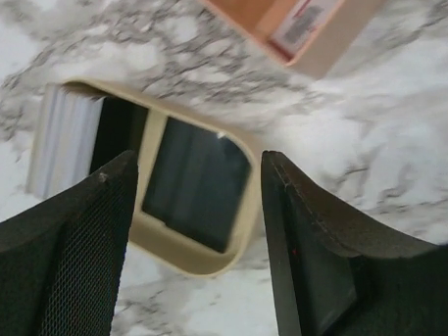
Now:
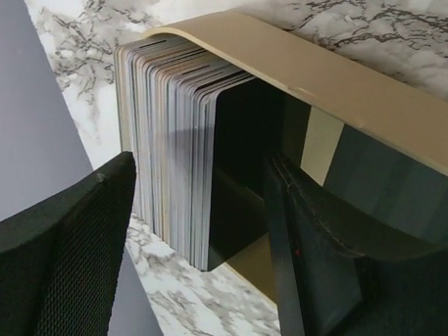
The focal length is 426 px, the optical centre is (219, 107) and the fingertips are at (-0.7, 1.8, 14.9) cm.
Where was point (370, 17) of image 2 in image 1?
[173, 84]
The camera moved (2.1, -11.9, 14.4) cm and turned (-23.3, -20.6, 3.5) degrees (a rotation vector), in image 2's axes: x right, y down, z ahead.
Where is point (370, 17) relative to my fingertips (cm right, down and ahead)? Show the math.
In image 1: (173, 84)
Lens distortion: small
With the camera's turn undone = (173, 84) rotated by (23.3, 20.6, -3.5) degrees = (327, -112)
Shift in y = -112 - 17 = -129 px
Pixels from centre = -112 - 107 = -219 px
Depth = (focal length * move down - pixels from centre * move ahead) / shift = (426 * (-11.9) - (-219) * 14.4) / (-129) = (-5069.4 - (-3153.6)) / (-129) = -1915.8 / (-129) = 14.9 cm
Right of the camera = (x - centre x) * depth / focal length = (370 - 219) * 14.9 / 426 = 5.3 cm
Down from the camera = (y - centre y) * depth / focal length = (17 - 107) * 14.9 / 426 = -3.1 cm
Offset = (right, down, depth) - fingertips = (5.3, -3.1, 14.9) - (-0.7, 1.8, 14.9) = (6.0, -4.9, 0.0) cm
Between the fingers? no
